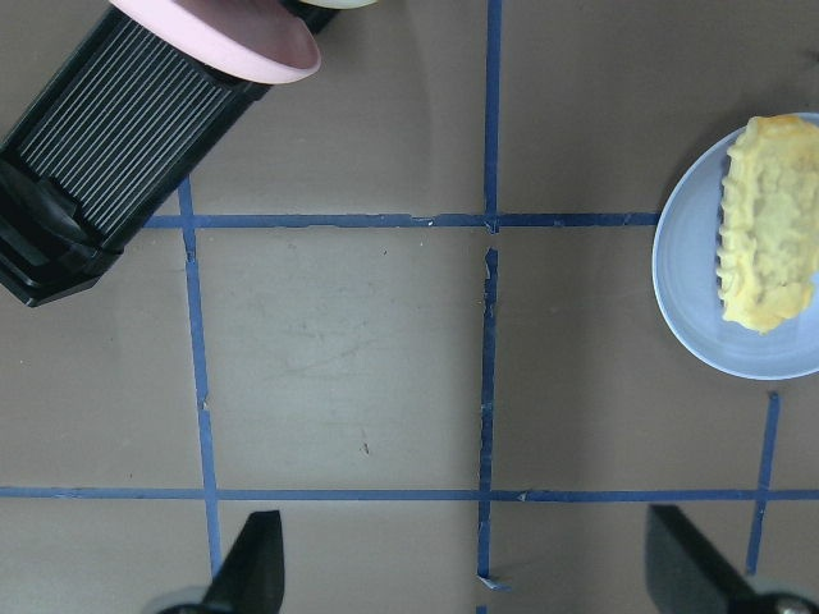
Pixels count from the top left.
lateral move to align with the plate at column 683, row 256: Right 19.8 cm.
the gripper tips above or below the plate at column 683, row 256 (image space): Below.
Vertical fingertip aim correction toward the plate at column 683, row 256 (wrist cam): Up.
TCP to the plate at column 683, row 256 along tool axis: 31.6 cm.
